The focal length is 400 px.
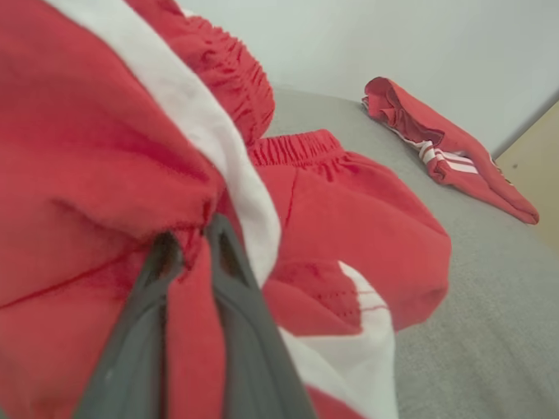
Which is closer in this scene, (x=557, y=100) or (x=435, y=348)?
(x=435, y=348)

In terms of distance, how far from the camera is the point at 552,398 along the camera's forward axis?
0.299 meters

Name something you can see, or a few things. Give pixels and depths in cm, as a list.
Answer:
- garment (72, 149): 8.7 cm

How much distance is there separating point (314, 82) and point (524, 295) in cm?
45.7

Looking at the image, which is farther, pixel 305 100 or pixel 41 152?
pixel 305 100

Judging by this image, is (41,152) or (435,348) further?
(435,348)

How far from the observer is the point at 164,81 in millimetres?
91

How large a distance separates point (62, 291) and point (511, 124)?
1.327 meters

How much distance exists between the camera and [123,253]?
3.51 inches

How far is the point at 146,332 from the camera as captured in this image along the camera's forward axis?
0.067 meters

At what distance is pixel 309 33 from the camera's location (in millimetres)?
632

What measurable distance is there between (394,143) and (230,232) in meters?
0.439

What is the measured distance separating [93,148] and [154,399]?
0.058 m

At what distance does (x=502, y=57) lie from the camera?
95.5 centimetres

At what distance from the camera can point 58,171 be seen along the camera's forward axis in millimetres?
85

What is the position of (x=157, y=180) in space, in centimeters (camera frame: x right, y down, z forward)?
(-2.7, -0.7, 8.8)

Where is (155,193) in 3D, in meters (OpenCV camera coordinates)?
(-0.027, -0.004, 0.086)

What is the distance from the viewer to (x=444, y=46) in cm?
82.5
